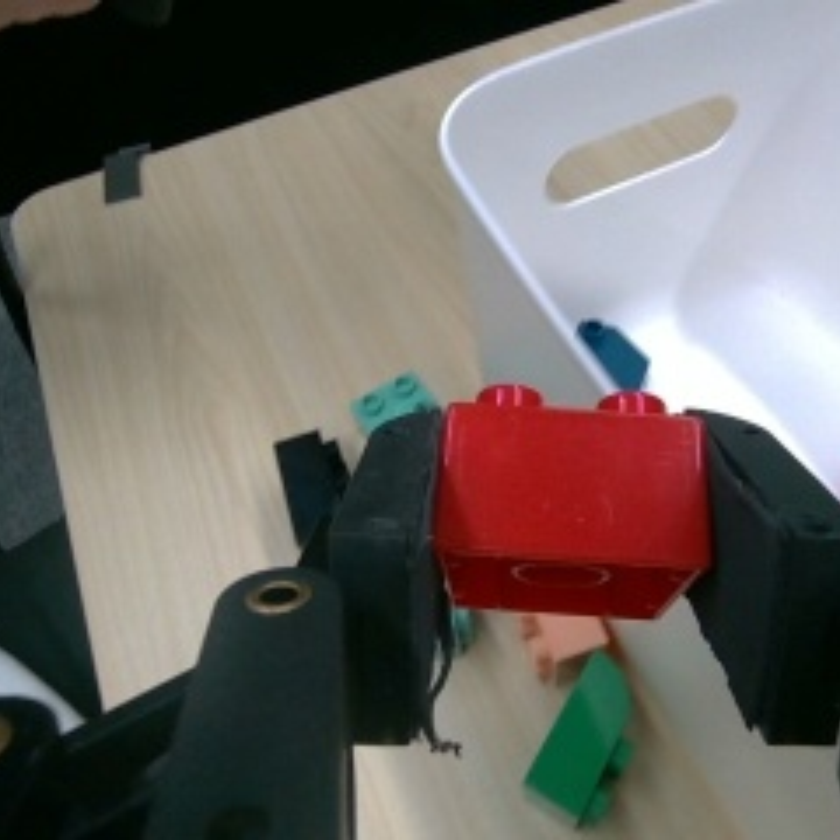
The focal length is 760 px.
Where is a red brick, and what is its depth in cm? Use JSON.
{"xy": [561, 509], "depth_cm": 8.9}
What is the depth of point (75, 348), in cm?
37.6
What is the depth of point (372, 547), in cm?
7.1
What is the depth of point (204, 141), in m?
0.467
